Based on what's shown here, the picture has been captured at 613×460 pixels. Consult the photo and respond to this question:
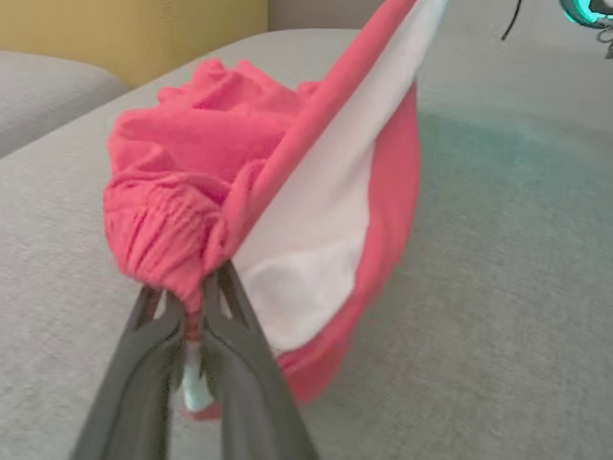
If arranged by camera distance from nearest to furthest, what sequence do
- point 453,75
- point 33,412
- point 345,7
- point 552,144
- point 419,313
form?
1. point 33,412
2. point 419,313
3. point 552,144
4. point 453,75
5. point 345,7

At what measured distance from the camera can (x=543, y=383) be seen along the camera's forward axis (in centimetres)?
18.7

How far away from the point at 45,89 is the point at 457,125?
492 mm

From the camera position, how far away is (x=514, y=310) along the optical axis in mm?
213

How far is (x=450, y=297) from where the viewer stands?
213 millimetres

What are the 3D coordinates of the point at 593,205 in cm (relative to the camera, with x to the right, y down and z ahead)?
(15.1, -1.3, 28.2)

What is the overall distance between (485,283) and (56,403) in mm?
188

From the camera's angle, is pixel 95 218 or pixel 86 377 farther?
pixel 95 218

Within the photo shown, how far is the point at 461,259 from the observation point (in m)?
0.233

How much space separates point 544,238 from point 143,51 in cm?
61.0

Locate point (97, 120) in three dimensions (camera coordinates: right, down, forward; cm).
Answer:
(-18.5, -10.0, 37.9)

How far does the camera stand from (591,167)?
12.37 inches

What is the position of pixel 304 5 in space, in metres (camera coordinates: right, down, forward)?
(-0.004, -0.419, 0.859)

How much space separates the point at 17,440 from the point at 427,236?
203 mm

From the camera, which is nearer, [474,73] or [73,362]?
[73,362]

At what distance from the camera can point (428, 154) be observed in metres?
0.312

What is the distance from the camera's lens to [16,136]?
1.531ft

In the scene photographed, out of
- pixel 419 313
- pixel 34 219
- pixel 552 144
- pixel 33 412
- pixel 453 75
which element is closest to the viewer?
pixel 33 412

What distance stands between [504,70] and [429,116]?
0.456ft

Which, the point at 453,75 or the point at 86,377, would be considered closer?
the point at 86,377

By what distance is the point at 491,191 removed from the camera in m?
0.283

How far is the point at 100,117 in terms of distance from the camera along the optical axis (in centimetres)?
38.2

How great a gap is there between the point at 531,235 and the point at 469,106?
0.158 metres
